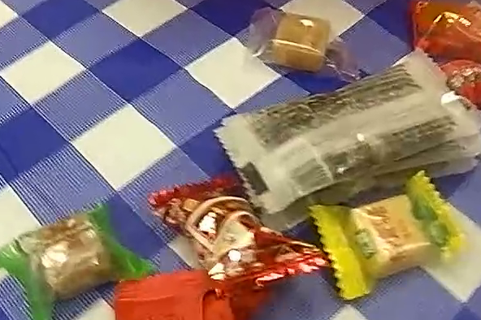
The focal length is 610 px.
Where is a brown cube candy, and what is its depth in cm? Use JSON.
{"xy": [298, 36], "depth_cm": 23.1}
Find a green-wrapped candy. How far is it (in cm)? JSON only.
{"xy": [69, 258], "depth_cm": 18.2}
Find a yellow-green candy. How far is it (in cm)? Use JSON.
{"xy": [387, 234], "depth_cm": 18.4}
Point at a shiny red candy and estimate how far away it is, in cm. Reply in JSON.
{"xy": [225, 231], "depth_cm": 18.1}
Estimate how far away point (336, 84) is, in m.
0.23
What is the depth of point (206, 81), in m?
0.23
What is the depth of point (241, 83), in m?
0.23
